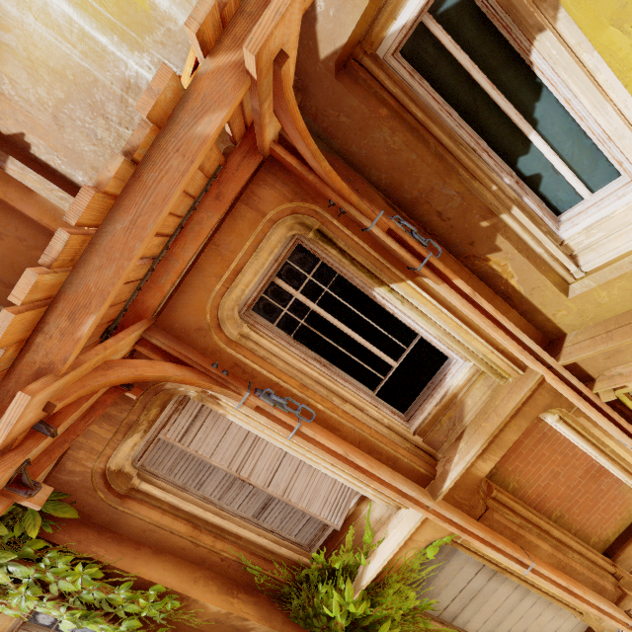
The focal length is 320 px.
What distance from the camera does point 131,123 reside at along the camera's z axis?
136 inches

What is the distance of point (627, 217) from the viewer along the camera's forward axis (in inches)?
117

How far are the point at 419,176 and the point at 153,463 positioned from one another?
4.33 meters

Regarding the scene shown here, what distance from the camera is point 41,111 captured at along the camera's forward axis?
3645mm

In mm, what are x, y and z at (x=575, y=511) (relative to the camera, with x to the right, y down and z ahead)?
(4182, 3146, 5098)

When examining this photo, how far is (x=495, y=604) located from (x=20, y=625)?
266 inches

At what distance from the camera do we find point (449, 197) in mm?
3049

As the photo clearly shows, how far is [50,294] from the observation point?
61.8 inches

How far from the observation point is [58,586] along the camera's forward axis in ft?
10.4

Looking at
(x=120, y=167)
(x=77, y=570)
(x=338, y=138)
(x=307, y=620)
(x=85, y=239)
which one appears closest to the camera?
(x=120, y=167)

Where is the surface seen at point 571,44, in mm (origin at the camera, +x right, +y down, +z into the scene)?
(1818, -1930, 2250)

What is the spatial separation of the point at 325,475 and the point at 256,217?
3.28 meters

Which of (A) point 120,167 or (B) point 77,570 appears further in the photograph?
(B) point 77,570

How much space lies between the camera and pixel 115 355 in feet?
8.27

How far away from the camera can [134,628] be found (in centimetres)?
335

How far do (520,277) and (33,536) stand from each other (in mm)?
5500

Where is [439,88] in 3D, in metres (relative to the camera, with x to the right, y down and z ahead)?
(1.12, -2.07, 2.87)

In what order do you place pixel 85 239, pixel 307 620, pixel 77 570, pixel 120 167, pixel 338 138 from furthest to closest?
pixel 307 620, pixel 77 570, pixel 338 138, pixel 85 239, pixel 120 167

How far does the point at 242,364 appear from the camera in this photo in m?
3.40

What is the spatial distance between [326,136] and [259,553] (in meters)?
4.94

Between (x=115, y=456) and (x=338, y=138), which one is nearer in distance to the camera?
(x=338, y=138)

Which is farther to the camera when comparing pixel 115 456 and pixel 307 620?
pixel 307 620

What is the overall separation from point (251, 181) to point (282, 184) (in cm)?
30
